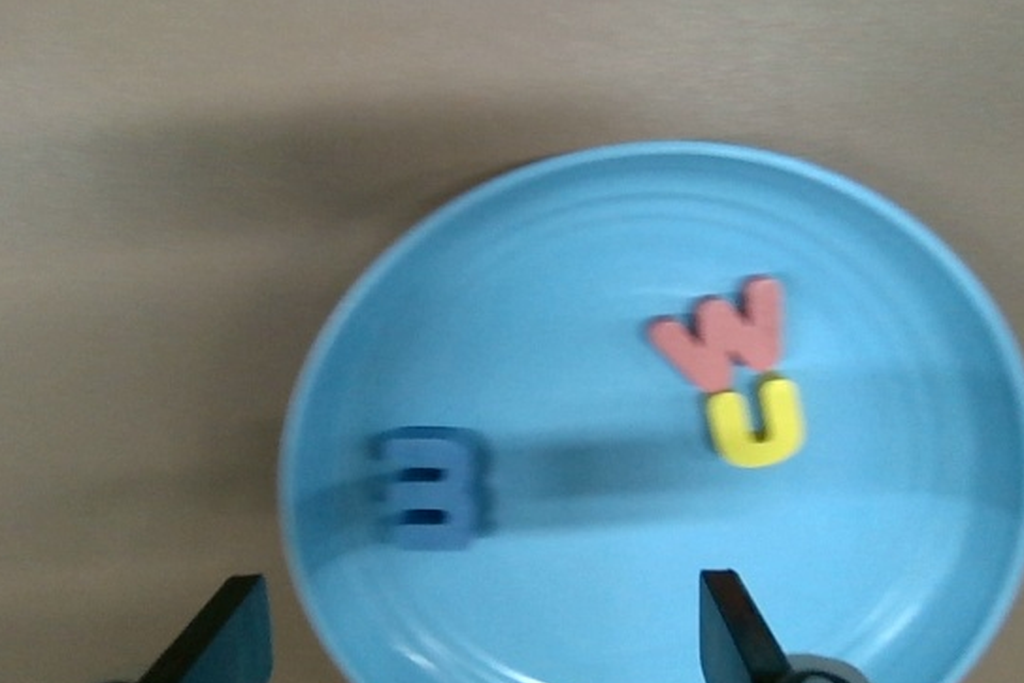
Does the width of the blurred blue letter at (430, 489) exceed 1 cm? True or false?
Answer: true
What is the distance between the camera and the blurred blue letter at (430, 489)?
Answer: 20.7 cm
